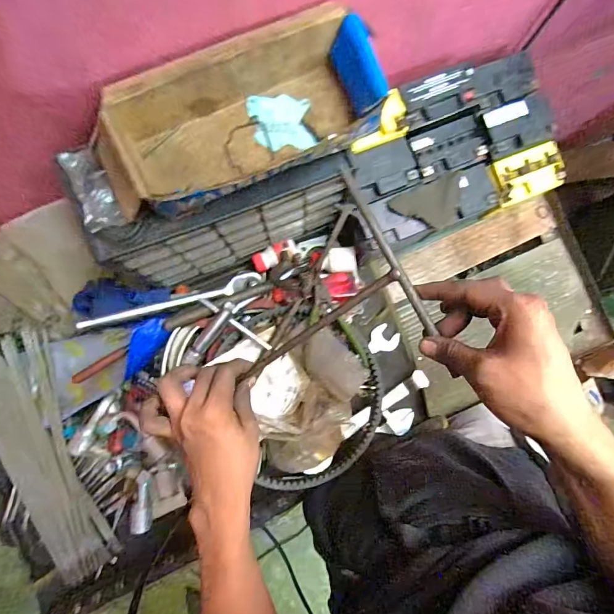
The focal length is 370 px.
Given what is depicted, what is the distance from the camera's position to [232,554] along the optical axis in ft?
1.100

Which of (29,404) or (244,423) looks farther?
(29,404)

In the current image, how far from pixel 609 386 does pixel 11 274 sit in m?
1.430

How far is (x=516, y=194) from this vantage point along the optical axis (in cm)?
56.3

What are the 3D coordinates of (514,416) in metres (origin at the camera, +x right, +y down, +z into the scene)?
(0.139, 0.073, 0.235)

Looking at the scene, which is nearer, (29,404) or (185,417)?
(185,417)

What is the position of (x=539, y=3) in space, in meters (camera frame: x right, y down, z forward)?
(0.325, -0.420, 0.518)

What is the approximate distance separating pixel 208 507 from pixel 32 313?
384mm

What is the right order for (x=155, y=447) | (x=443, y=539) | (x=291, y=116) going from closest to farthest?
(x=443, y=539), (x=291, y=116), (x=155, y=447)

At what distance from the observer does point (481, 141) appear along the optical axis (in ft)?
1.775

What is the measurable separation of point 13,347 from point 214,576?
0.443m

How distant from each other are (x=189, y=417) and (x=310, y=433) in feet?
0.608

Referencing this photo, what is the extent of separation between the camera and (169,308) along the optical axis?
21.55 inches

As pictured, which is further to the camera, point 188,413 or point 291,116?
point 291,116

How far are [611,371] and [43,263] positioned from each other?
128.1 centimetres

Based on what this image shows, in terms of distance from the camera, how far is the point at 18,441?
0.565m

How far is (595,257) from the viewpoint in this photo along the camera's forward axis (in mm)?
1055

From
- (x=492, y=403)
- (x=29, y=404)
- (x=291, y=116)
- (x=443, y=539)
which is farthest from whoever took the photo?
(x=29, y=404)

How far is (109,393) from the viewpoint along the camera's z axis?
0.562 metres

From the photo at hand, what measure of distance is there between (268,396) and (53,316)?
1.057 ft

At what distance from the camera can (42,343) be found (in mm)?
571

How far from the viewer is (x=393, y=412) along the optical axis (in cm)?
58.9

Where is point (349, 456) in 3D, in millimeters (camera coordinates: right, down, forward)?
(65, 225, 544)
